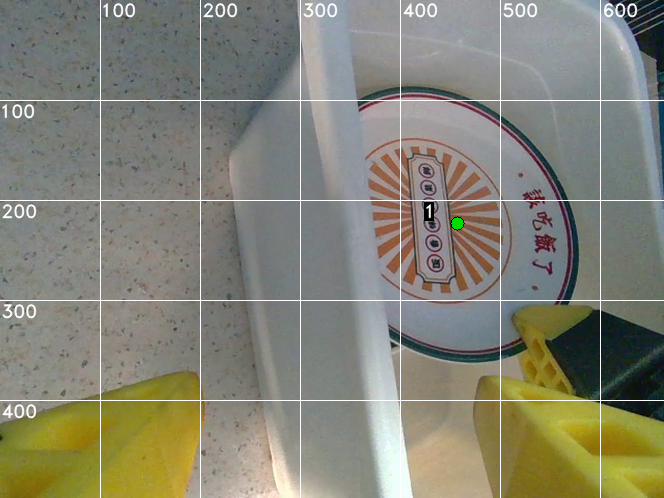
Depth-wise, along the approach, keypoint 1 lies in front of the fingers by 17.3 centimetres.
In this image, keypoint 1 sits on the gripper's right.
